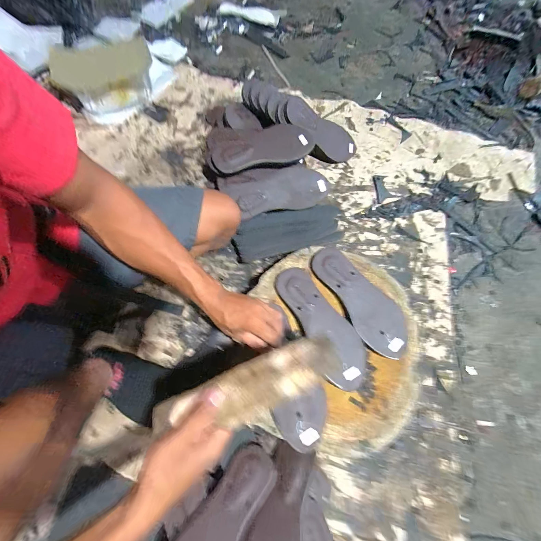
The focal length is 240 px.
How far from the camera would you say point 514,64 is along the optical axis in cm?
90.7

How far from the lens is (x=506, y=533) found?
16.66 inches

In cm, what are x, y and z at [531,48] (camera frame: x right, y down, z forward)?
(104.7, -89.1, 96.9)

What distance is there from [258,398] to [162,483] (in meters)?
0.13

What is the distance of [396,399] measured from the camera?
1.390ft

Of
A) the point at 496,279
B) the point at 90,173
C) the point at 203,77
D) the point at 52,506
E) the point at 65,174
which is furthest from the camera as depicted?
the point at 203,77

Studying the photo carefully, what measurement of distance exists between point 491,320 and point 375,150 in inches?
21.21

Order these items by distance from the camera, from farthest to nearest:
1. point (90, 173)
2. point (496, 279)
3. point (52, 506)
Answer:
point (496, 279), point (52, 506), point (90, 173)

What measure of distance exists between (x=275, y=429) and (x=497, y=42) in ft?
5.24

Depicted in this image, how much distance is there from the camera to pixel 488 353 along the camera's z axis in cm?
53.7

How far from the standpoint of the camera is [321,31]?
3.028 feet

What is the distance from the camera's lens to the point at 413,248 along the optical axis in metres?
0.61

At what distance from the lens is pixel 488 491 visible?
44.6cm

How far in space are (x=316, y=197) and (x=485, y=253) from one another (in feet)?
1.52

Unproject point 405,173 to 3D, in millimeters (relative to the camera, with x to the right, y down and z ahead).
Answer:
(387, -277, 691)

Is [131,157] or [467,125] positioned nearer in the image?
[131,157]

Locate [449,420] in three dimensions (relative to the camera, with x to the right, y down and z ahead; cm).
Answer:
(35.9, 30.1, 48.4)

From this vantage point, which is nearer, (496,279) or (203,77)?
(496,279)

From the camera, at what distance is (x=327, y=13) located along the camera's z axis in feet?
3.37

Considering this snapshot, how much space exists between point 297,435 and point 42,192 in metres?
0.46

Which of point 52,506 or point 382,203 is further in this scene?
point 382,203

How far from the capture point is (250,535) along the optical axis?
36.2 cm

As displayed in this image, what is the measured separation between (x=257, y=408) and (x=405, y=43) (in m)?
1.34
